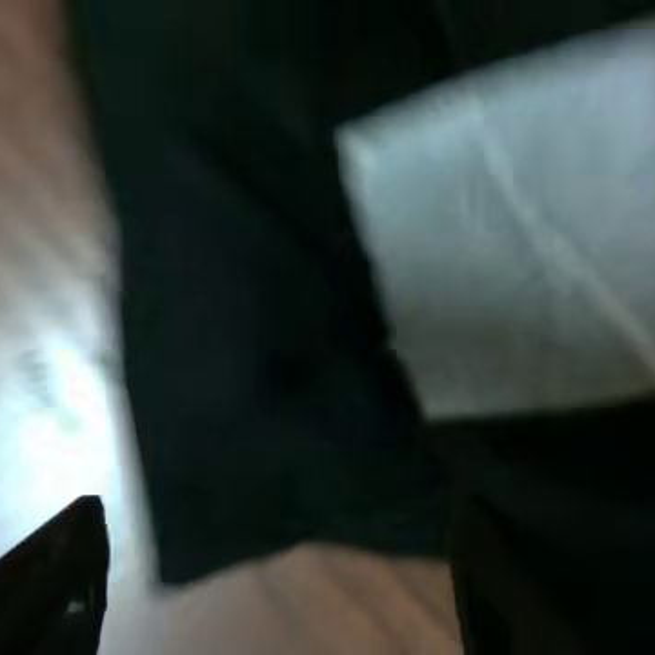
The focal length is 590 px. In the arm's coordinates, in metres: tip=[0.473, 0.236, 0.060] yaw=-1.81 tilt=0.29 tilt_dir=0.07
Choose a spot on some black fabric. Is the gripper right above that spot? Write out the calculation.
Black fabric: at (242, 328)
Where the gripper would land: (298, 417)
Offset right in the picture ≈ -0.015 m
Offset up in the picture ≈ 0.024 m
Picture right, in the arm's axes = (cos(yaw), sin(yaw)) = (cos(-1.81), sin(-1.81)) = (-0.237, -0.972)
Picture up, in the arm's axes = (-sin(yaw), cos(yaw)) = (0.972, -0.237)
Move = offset right · picture right + offset up · picture up = -0.015 · (-0.237, -0.972) + 0.024 · (0.972, -0.237) = (0.027, 0.009) m
New position = tip + move = (0.473, 0.236) + (0.027, 0.009) = (0.500, 0.245) m
Length of the move = √(0.027² + 0.009²) = 0.028 m
Lined up (within 0.02 m)? 0.028 ≥ 0.02, so no
